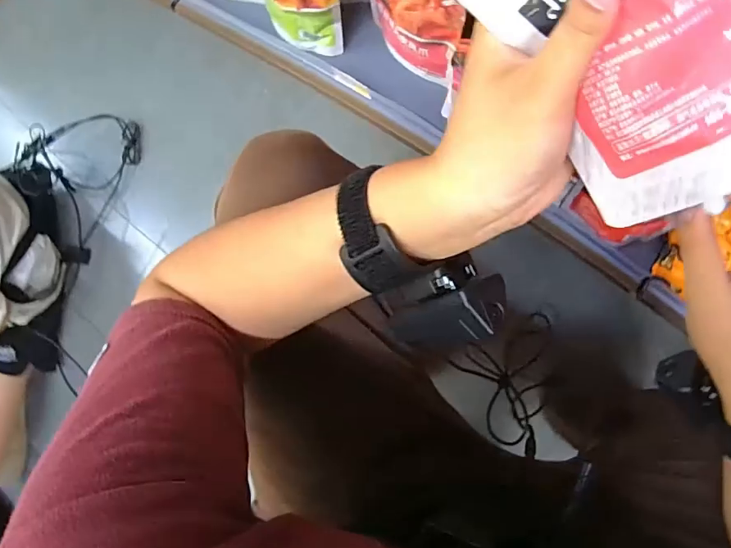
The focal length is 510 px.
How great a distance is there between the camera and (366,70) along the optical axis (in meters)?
0.75

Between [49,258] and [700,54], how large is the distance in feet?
3.41

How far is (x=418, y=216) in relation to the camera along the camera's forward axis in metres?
0.23

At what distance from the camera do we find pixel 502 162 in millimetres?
197

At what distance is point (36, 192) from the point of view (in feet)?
2.87

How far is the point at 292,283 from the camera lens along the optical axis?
0.28m

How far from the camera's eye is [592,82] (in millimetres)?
185

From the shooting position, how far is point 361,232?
0.25 m

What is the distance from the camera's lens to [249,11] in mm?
804

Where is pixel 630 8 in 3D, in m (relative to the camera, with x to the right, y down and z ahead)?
(0.099, -0.104, 0.155)

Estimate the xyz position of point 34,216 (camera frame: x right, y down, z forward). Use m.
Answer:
(-0.672, -0.111, 0.849)

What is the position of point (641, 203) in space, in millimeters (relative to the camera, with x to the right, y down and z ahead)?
(124, -32, 202)

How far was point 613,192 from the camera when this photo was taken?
0.688 feet

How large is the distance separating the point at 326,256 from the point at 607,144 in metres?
0.16

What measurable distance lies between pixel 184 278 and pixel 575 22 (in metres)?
0.27
